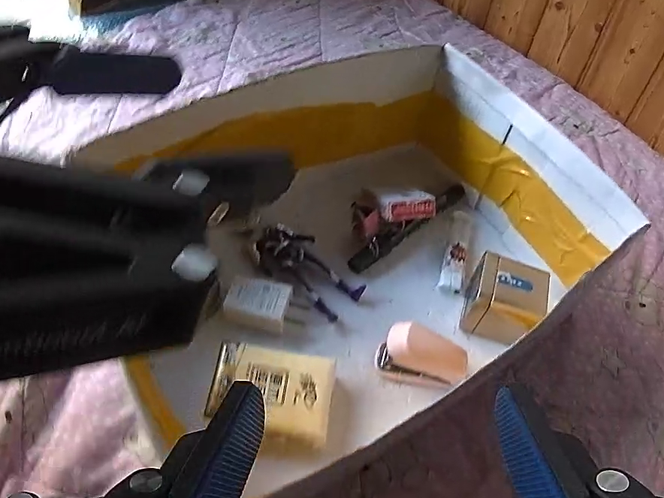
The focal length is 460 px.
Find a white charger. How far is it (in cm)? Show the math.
Pixel: (258, 302)
Edges: (250, 328), (261, 279)
Span in pixels = sqrt((261 - 250)^2 + (328 - 279)^2) = 50 px
Physical span: about 3.4 cm
Distance = focal length * physical span / span in pixels = 460 * 3.4 / 50 = 31.3 cm
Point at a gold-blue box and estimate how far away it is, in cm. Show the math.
Pixel: (504, 296)
Edges: (494, 341), (519, 261)
Span in pixels = sqrt((519 - 494)^2 + (341 - 261)^2) = 84 px
Physical span: about 6.0 cm
Distance = focal length * physical span / span in pixels = 460 * 6.0 / 84 = 32.9 cm
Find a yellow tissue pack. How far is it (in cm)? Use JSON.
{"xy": [276, 390], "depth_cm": 26.4}
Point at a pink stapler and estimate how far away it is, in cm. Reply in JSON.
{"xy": [423, 353], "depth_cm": 28.1}
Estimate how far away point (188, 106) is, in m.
0.258
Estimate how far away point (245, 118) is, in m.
0.296
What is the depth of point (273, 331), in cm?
31.4
